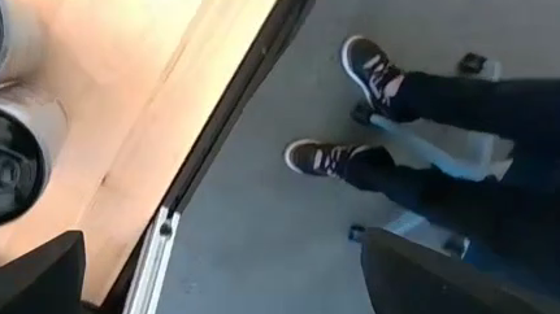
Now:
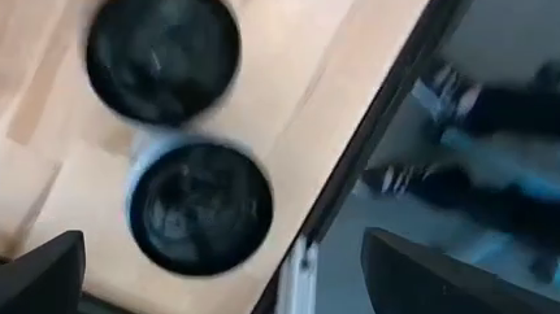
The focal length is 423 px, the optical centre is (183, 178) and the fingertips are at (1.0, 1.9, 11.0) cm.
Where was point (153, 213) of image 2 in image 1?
out of view
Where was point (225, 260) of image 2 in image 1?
[8, 214]
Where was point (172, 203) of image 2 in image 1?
out of view
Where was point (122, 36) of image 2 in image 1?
out of view
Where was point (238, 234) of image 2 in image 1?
[19, 192]
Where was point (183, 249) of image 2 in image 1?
out of view
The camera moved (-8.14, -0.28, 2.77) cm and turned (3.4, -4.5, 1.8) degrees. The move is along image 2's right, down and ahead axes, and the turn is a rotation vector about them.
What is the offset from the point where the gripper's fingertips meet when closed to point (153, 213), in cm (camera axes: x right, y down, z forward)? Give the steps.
In image 1: out of view, so can't triangulate
Depth by eye ≈ 16.1 cm
Right of the camera = (x - centre x) × depth / focal length = (153 - 183) × 16.1 / 423 = -1.1 cm
Down from the camera = (y - centre y) × depth / focal length = (213 - 178) × 16.1 / 423 = 1.3 cm
Offset = (right, down, depth) - fingertips = (-1.1, 1.3, 16.1) - (1.0, 1.9, 11.0) = (-2.1, -0.6, 5.1) cm
Would the fingertips close on that exact spot? no
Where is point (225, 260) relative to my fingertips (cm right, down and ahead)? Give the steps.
In image 1: (8, 214)
Lens distortion: small
Corrected for the turn = (8, 214) rotated by (-3.4, 4.5, -1.8) degrees = (46, 243)
Parallax in x = 46 - 225 = -179 px
Pixels from centre = 46 - 183 = -137 px
Depth = (focal length × move right - pixels from centre × move ahead) / parallax = (423 × (-8.14) - (-137) × 2.77) / (-179) = (-3443.22 - (-379.49)) / (-179) = -3063.73 / (-179) = 17.1 cm
Right of the camera = (x - centre x) × depth / focal length = (225 - 183) × 17.1 / 423 = 1.7 cm
Down from the camera = (y - centre y) × depth / focal length = (260 - 178) × 17.1 / 423 = 3.3 cm
Offset = (right, down, depth) - fingertips = (1.7, 3.3, 17.1) - (1.0, 1.9, 11.0) = (0.7, 1.4, 6.1) cm
Would the fingertips close on that exact spot? no
